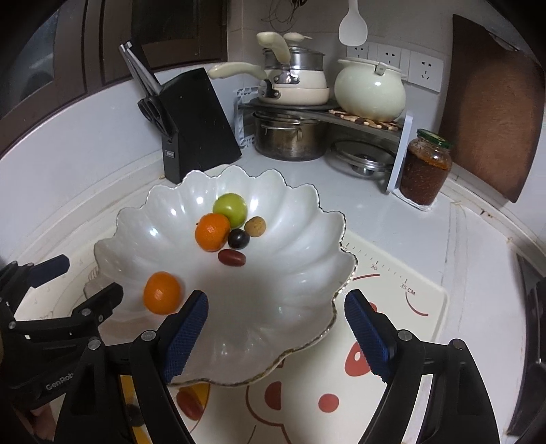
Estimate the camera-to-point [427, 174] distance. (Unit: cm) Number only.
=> 31.4
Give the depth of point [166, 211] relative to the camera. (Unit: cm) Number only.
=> 27.4
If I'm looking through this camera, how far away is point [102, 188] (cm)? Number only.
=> 33.3
